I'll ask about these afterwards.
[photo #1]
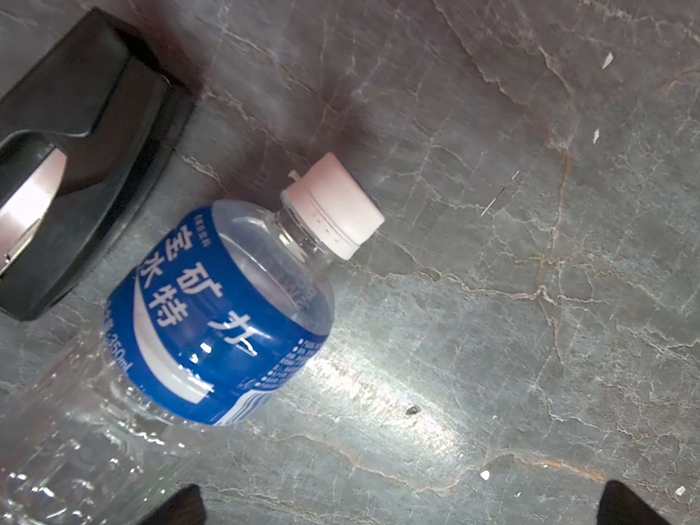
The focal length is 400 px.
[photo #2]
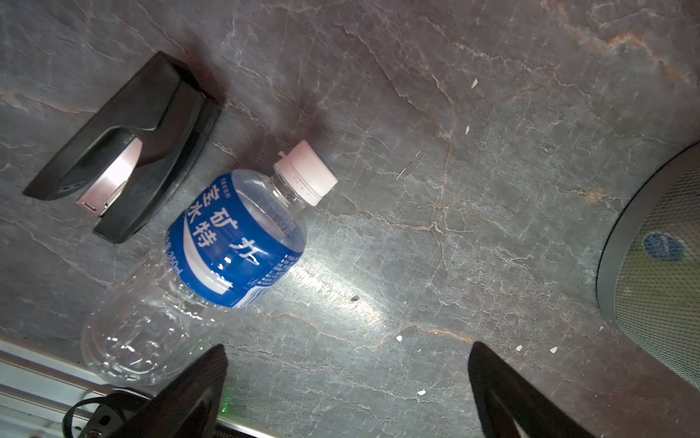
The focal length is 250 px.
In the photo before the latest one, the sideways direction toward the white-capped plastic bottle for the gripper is left.
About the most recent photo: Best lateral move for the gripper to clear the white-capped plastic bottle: right.
